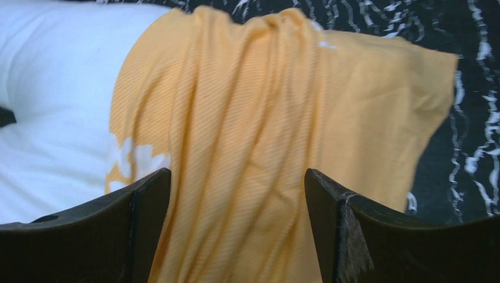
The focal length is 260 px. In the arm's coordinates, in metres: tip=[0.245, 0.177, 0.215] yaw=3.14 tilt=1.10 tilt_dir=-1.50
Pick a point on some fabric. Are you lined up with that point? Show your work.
Fabric: pixel (250, 107)
Spot straight below the gripper: (243, 178)
Gap right in the image ~ 0.007 m
Gap up in the image ~ 0.048 m
Image right, in the arm's axes = (cos(yaw), sin(yaw)) = (cos(3.14), sin(3.14)) = (-1.000, 0.002)
Image up, in the arm's axes = (-sin(yaw), cos(yaw)) = (-0.002, -1.000)
Move = gap right * image right + gap up * image up = 0.007 * (-1.000, 0.002) + 0.048 * (-0.002, -1.000) = (-0.007, -0.048) m
Target = tip + move = (0.245, 0.177) + (-0.007, -0.048) = (0.238, 0.129) m
Length of the move = sqrt((-0.007)**2 + (-0.048)**2) = 0.049 m
Lined up (within 0.02 m)? 0.049 >= 0.02, so no
